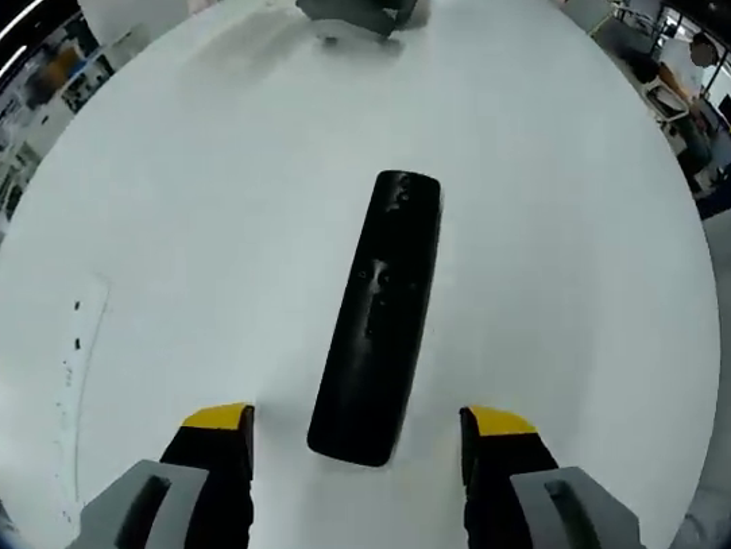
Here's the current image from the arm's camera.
Prompt: Am I right that the long black plastic remote is wider than 2.4 cm?
Response: Yep.

